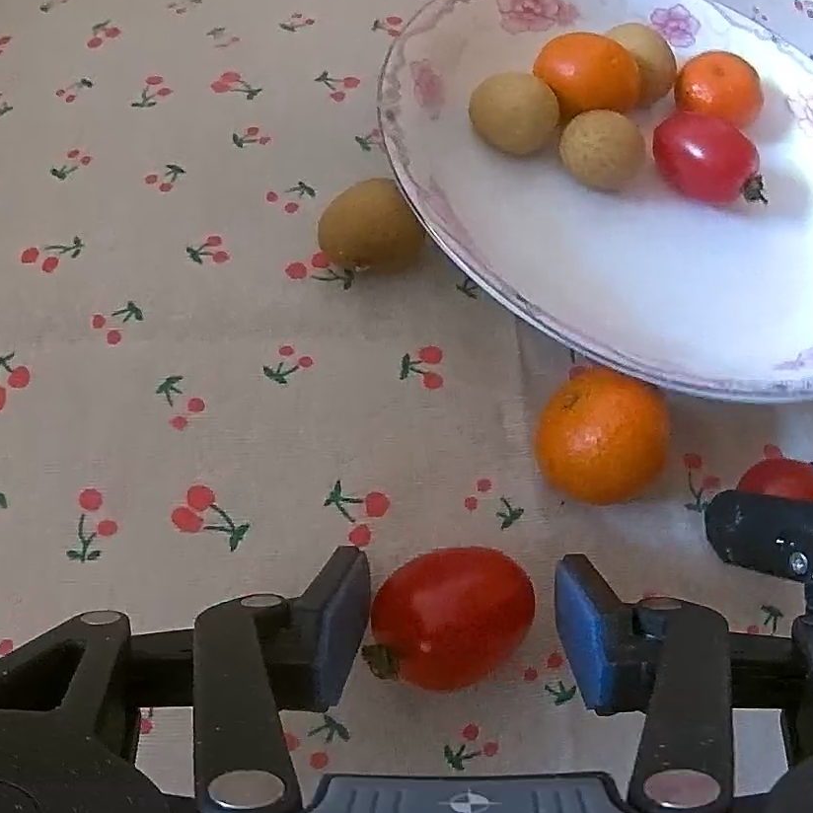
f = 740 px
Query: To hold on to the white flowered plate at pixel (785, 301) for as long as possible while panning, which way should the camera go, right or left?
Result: right
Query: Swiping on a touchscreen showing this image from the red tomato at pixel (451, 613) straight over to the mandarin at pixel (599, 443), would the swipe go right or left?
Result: right
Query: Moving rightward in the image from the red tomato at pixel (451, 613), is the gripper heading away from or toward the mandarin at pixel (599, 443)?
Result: toward
